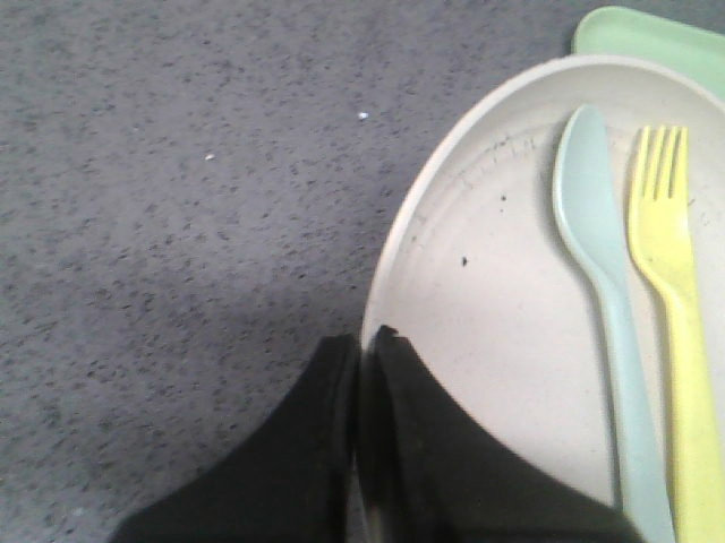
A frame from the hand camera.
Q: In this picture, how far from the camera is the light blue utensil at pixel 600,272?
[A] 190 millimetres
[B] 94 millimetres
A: [A]
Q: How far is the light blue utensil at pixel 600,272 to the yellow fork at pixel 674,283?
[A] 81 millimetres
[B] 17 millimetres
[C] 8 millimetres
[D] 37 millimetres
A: [D]
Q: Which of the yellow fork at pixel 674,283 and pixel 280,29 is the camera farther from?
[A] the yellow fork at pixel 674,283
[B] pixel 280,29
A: [B]
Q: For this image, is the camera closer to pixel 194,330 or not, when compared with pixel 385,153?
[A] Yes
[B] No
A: [A]
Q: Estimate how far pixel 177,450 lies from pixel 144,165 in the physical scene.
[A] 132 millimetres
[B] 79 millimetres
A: [A]
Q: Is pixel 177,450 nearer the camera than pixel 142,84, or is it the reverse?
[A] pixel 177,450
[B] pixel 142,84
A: [A]
